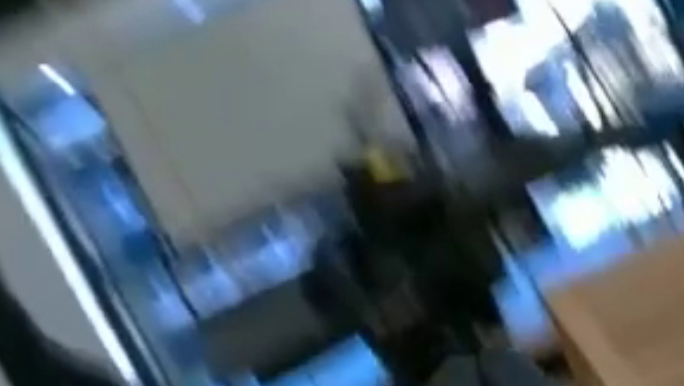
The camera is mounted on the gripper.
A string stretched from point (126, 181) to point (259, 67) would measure 0.7 m.
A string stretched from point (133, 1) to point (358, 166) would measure 2.8 m.
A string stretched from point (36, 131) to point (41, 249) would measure 0.5 m.
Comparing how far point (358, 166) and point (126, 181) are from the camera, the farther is point (126, 181).
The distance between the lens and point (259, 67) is 3.3 m.
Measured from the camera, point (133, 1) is 3.3 m away.
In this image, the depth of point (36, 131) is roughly 3.3 m.
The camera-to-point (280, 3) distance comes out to 3.3 m.
